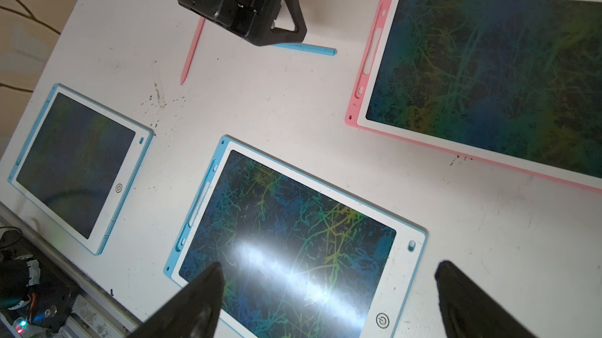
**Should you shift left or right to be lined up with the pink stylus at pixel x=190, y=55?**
Left, I think.

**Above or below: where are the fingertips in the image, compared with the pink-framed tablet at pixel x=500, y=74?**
In the image, the fingertips are below the pink-framed tablet at pixel x=500, y=74.

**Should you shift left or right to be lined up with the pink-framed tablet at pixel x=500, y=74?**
Right, I think.

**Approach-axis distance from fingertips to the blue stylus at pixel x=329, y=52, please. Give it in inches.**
That'd be 10.3 inches.

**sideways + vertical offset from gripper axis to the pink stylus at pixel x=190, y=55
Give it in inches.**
The in-plane displacement from the gripper axis to the pink stylus at pixel x=190, y=55 amounts to 8.6 inches left and 2.1 inches up.

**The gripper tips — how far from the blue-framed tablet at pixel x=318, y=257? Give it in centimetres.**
Something like 17.5 centimetres.

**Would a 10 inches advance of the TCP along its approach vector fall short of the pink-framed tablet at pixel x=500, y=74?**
Nope.

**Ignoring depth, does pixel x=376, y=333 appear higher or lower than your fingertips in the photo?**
In the photo, pixel x=376, y=333 appears lower than the fingertips.

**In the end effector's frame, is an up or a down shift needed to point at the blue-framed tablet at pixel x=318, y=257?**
In the end effector's frame, pointing straight at the blue-framed tablet at pixel x=318, y=257 requires the gripper to move down.

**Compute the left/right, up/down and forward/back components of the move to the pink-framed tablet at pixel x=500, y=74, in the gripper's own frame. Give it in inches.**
Move 7.4 inches right, 1.8 inches up and 7.5 inches forward.

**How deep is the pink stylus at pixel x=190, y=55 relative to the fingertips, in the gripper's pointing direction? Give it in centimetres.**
Still 32.3 centimetres.

